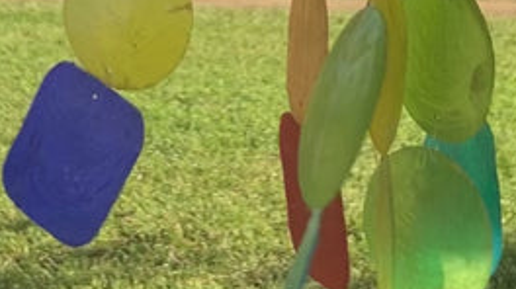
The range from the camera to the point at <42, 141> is 0.656 metres.
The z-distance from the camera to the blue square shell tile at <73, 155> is 0.652 metres.
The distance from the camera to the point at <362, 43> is 0.557 metres.
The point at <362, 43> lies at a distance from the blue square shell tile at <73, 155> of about 0.129 metres.
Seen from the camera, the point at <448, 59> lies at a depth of 0.632 metres.
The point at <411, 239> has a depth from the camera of 0.620 metres.
